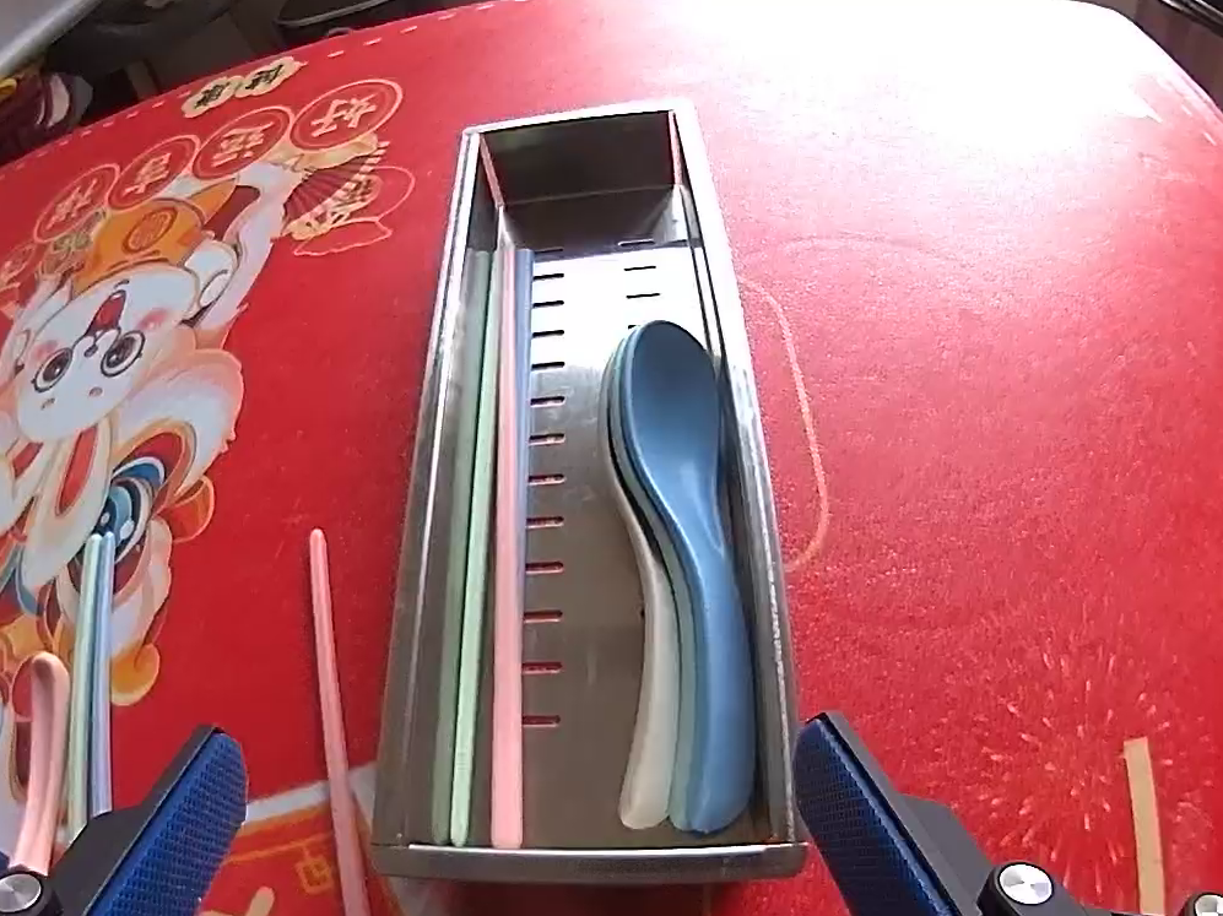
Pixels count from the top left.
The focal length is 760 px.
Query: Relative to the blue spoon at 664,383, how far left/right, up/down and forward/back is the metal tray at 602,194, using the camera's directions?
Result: left by 0.005 meters; up by 0.106 meters; forward by 0.091 meters
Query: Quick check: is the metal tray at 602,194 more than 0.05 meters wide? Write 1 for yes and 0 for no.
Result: 1
